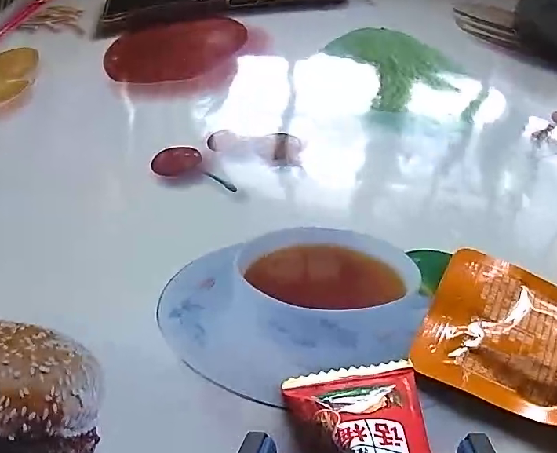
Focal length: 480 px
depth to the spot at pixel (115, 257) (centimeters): 16.5
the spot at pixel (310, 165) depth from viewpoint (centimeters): 19.2
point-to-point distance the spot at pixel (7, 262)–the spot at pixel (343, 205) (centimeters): 13.0
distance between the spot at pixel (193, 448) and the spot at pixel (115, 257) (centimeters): 7.4
